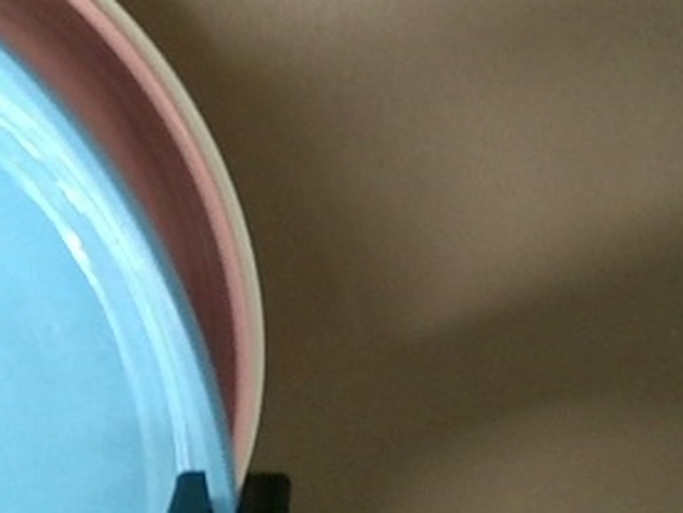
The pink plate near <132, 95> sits 18.4cm from the camera.
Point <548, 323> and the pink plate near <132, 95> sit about 10.1cm from each other.
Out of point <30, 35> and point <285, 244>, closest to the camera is point <30, 35>.
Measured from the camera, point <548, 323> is 21.3cm away.
